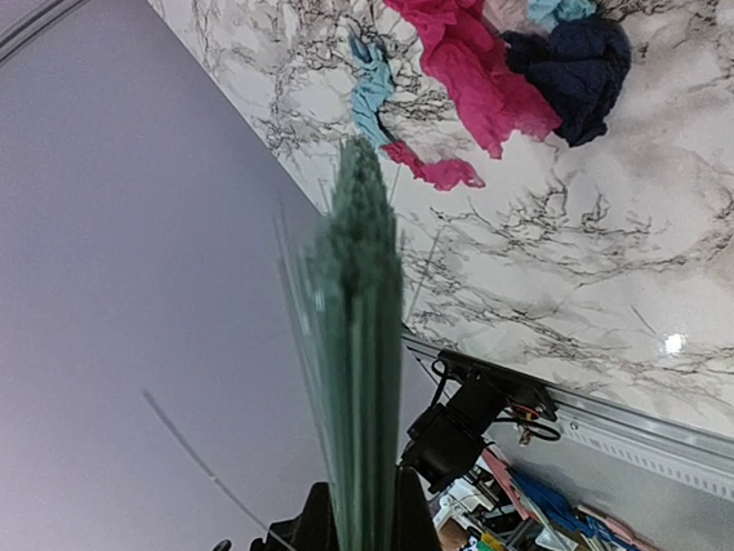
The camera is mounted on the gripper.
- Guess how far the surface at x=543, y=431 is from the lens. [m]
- 0.534 meters
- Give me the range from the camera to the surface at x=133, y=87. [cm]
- 52.9 centimeters
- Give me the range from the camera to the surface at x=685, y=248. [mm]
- 198 millimeters
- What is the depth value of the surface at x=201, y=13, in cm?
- 39.7 centimeters
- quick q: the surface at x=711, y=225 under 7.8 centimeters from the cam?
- No
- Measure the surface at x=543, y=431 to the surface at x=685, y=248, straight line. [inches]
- 16.0 inches
